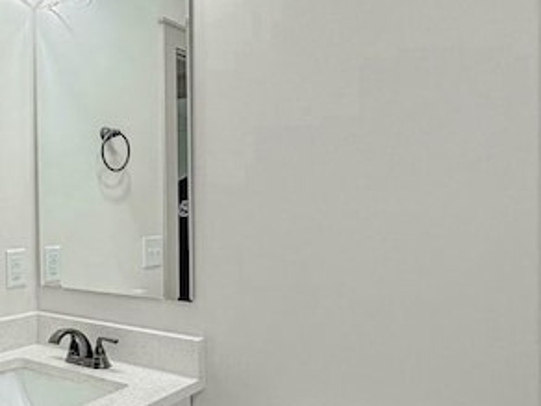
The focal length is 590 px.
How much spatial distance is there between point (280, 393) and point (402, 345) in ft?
1.01

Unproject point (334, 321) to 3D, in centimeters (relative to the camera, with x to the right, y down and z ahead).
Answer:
(13, 26, 133)

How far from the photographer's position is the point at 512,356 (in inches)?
46.5

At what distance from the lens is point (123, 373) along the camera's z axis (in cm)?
150

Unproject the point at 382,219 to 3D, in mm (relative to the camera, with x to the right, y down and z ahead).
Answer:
(219, 35, 1282)

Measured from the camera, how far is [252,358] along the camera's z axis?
1420 millimetres

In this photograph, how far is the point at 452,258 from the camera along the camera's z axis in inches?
48.3

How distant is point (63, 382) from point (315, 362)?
69 centimetres

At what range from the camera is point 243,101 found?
4.69 feet

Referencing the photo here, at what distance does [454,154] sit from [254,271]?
50cm

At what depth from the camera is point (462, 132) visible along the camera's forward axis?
1.22 m

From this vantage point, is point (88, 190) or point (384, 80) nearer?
point (384, 80)

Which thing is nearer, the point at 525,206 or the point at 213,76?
the point at 525,206

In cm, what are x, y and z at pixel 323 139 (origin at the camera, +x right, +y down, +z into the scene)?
(11, -14, 134)

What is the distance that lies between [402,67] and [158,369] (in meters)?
0.93

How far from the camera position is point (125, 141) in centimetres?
162

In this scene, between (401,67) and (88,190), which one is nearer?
(401,67)

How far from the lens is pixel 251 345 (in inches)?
56.0

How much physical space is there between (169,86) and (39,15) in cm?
59

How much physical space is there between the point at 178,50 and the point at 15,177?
0.65 metres

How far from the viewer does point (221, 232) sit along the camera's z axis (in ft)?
4.79
